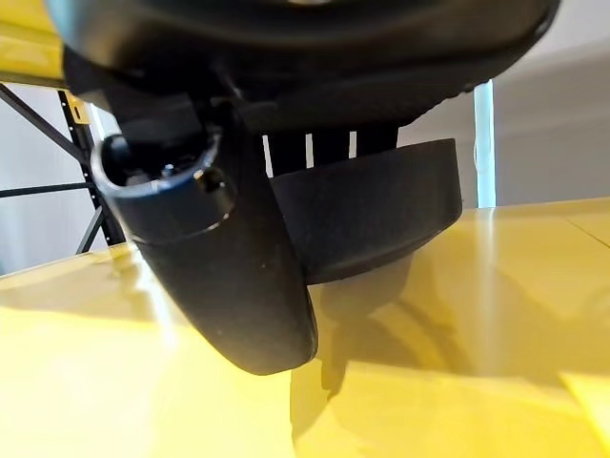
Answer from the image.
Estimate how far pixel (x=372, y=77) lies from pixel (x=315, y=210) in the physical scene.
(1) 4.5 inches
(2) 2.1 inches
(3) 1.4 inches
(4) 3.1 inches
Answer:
3
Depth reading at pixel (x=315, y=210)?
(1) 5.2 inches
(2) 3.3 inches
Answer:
2
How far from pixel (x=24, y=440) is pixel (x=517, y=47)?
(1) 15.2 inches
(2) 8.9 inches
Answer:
2
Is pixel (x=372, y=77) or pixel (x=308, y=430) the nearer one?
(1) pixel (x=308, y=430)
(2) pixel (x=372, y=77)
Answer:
2
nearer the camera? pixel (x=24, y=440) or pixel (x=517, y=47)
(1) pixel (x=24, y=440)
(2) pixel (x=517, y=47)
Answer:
2
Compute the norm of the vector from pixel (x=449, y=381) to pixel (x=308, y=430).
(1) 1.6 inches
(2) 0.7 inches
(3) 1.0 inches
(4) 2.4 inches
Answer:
4
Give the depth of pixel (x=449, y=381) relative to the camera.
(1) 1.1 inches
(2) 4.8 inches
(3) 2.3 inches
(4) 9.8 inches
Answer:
2
